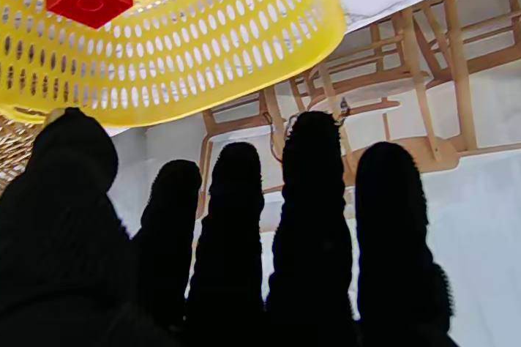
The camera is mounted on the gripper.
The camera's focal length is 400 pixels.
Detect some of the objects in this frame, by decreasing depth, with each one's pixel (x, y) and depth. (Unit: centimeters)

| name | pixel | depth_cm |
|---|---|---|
| wooden chair | [255, 113] | 69.8 |
| wooden chair | [362, 79] | 62.7 |

